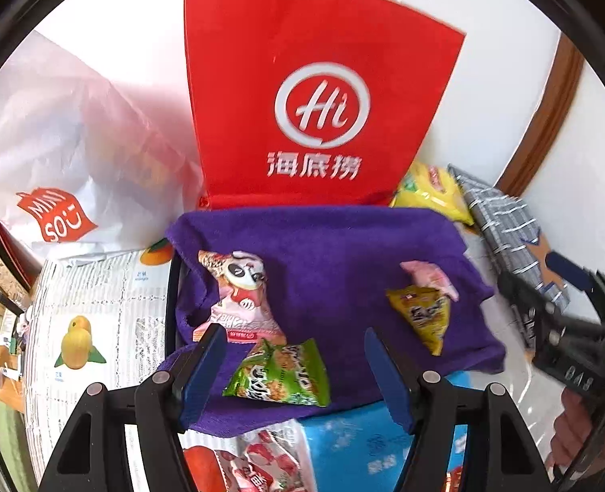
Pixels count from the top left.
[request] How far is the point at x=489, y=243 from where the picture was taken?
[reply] 31.6 centimetres.
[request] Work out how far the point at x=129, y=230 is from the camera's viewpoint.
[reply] 21.5 centimetres.
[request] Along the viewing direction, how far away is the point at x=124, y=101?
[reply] 16.4 centimetres.
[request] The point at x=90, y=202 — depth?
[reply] 15.9 centimetres.
